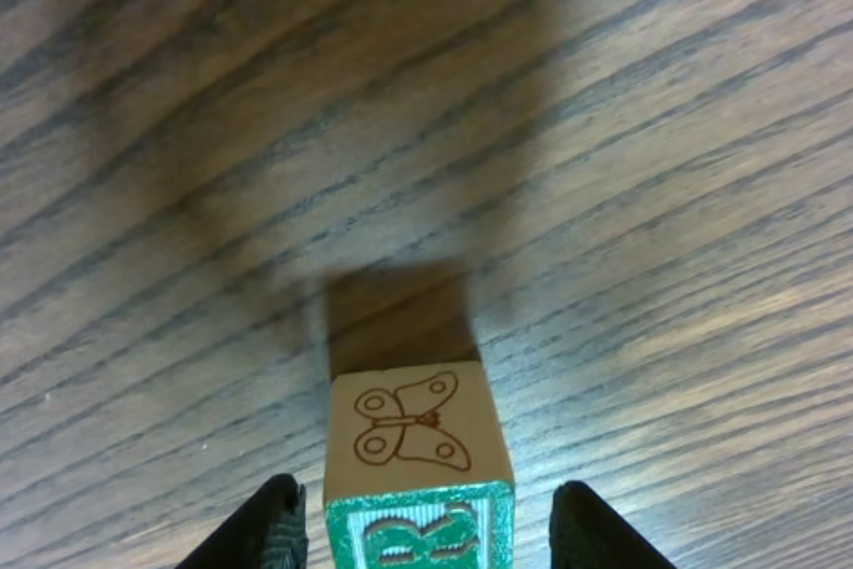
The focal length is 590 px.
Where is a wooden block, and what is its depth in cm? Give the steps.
Position in the image: (418, 477)
Edges: (325, 494), (512, 473)
Span in pixels = √((512 - 325)² + (494 - 473)²) = 188 px
Actual span ≈ 2.9 cm
Distance from the camera = focal length · actual span / span in pixels = 590 · 2.9 / 188 = 9.1 cm
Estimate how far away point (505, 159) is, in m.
0.096
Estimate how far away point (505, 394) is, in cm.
12.1
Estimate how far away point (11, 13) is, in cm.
7.7
